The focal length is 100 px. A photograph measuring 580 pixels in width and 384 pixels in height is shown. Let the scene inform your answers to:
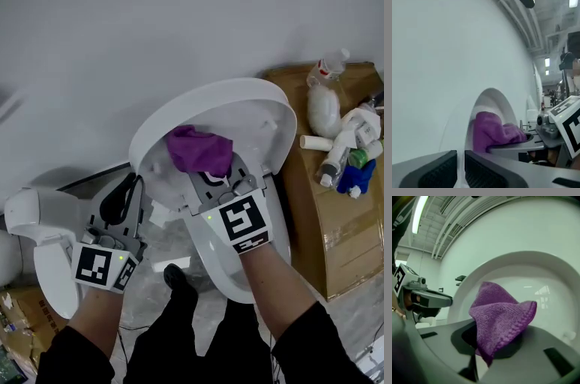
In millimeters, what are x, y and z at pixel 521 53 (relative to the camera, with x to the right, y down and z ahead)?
(690, -772, 1928)

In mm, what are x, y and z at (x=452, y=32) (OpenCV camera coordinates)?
(-175, -360, 512)

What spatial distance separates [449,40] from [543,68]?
5.087 metres

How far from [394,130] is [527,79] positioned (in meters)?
2.277

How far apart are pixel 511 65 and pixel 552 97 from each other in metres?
4.974

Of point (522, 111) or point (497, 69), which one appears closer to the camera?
point (497, 69)

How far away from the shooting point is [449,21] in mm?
500

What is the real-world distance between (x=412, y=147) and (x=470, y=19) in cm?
88.6

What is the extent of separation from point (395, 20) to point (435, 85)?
1.064 feet

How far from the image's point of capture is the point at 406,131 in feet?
0.851

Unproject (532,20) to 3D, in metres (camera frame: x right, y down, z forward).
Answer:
(0.982, -1.448, 1.792)

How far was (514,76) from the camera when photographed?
133.9 centimetres

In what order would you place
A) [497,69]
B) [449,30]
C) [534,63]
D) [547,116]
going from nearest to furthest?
[547,116]
[449,30]
[497,69]
[534,63]

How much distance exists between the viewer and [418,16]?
0.335m

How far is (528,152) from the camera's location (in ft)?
0.498

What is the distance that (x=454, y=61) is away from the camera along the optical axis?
0.504 meters

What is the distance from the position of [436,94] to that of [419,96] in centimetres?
7.9

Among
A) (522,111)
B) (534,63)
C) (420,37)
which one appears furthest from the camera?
(534,63)

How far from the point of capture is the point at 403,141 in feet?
0.804

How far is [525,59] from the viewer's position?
2213 mm

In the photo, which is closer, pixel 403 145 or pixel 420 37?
pixel 403 145

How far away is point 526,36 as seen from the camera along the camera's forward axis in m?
2.314

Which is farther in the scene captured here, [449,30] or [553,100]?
[553,100]
